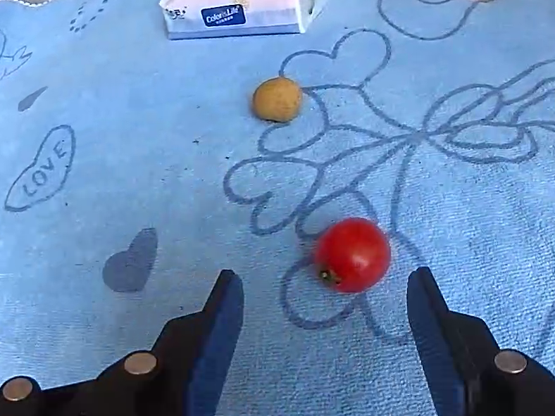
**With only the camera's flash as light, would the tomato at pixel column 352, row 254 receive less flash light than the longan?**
no

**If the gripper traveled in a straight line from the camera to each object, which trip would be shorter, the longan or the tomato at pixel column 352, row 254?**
the tomato

